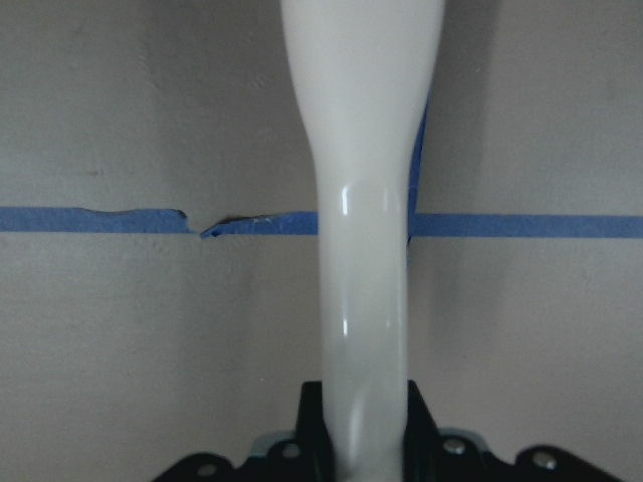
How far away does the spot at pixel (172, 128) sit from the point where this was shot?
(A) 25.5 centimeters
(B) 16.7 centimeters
B

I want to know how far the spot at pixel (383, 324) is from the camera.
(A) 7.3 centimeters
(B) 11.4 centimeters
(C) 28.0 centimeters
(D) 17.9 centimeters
B

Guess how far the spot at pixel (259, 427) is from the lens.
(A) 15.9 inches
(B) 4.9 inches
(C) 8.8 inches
C

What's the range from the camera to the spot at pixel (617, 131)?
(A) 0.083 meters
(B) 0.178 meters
B

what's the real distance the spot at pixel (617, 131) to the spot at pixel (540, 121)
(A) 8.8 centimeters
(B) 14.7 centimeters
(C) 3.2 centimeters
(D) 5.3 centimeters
C

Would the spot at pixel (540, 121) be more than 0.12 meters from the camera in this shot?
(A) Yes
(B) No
A

